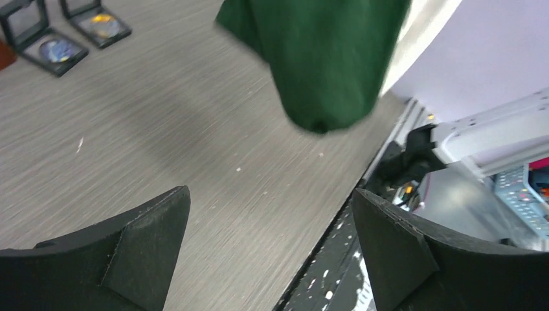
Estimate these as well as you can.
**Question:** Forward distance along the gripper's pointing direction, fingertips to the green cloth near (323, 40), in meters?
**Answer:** 0.091 meters ahead.

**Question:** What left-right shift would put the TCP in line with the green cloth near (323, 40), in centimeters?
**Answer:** Roughly 3.5 centimeters to the right for the green cloth near (323, 40).

